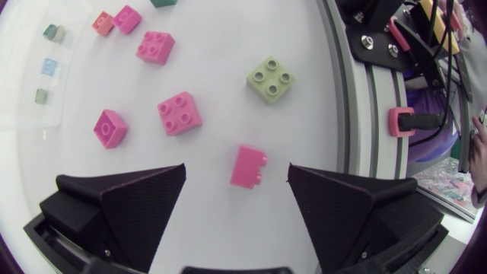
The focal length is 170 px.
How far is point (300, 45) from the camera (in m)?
0.161
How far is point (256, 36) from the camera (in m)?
0.164
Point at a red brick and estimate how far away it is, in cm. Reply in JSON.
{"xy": [249, 165], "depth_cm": 12.9}
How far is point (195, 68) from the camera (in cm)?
16.6
